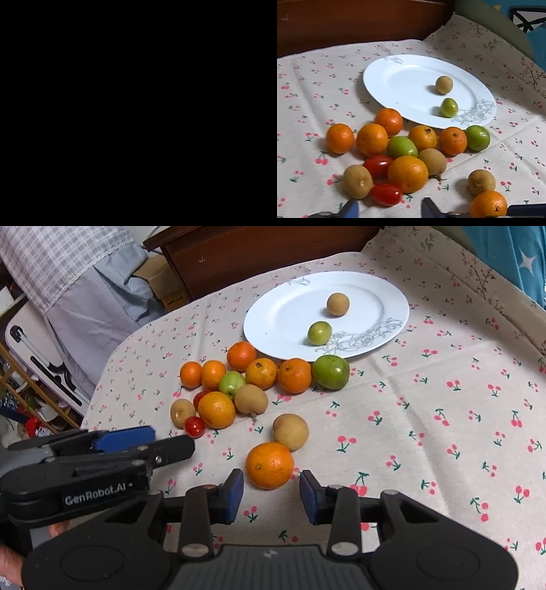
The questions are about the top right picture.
the spot at <483, 89> distance to camera ... 37.6 cm.
depth of the spot at <425, 93> ... 34.1 cm.
distance camera to the spot at <507, 141> ... 29.1 cm.
farther object (the spot at <307, 204> | the spot at <403, 21>) ... The spot at <403, 21>.
viewer distance to the spot at <335, 192> ... 18.2 cm.
the spot at <534, 170> z distance from camera ... 25.5 cm.
